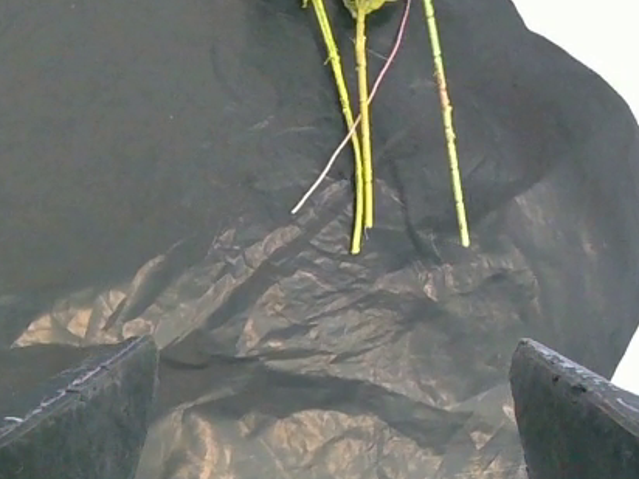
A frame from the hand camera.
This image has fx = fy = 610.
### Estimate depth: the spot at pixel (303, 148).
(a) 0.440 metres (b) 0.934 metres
(a)

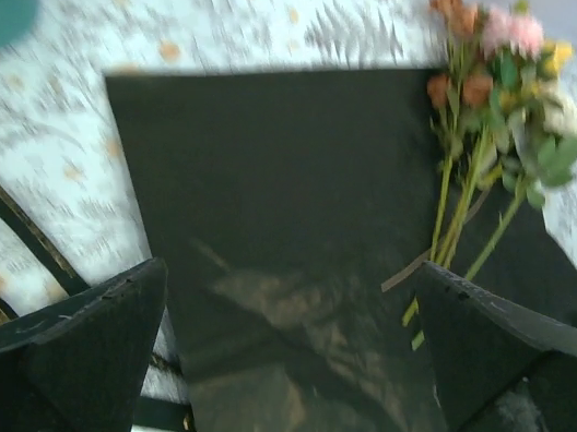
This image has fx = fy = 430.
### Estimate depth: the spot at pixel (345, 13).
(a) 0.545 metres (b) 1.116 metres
(a)

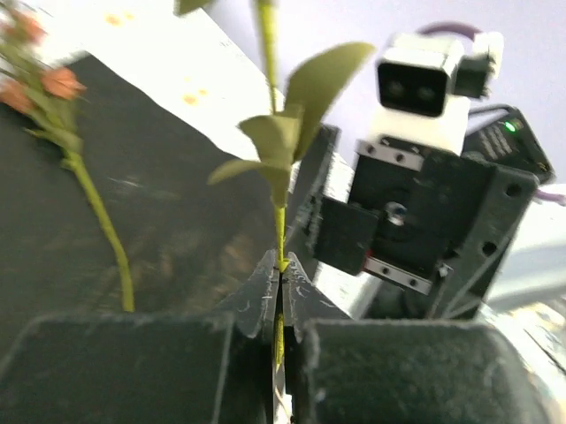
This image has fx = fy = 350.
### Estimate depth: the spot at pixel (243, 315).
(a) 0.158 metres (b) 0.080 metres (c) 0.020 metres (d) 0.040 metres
(b)

